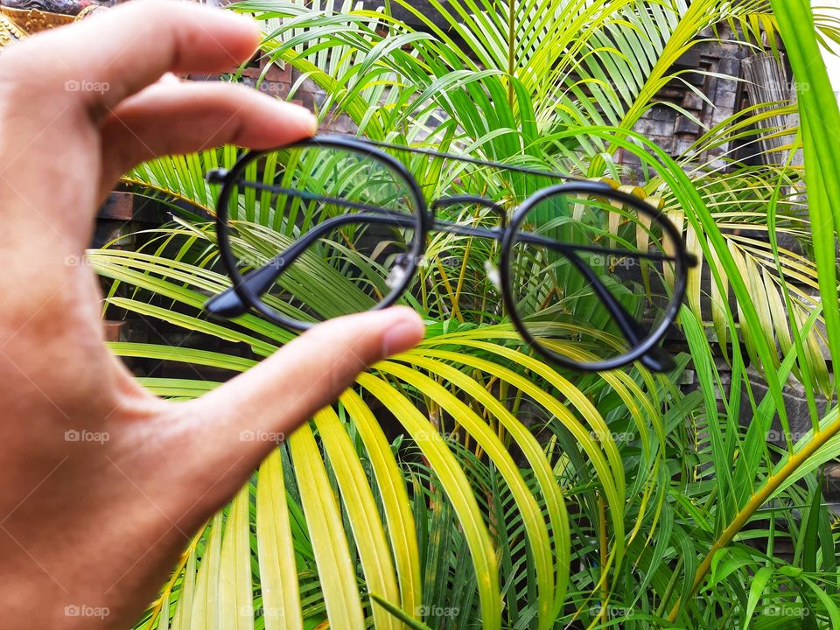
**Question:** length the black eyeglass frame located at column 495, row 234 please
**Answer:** approximately 0.133 meters

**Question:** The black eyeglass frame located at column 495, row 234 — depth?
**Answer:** approximately 0.198 meters

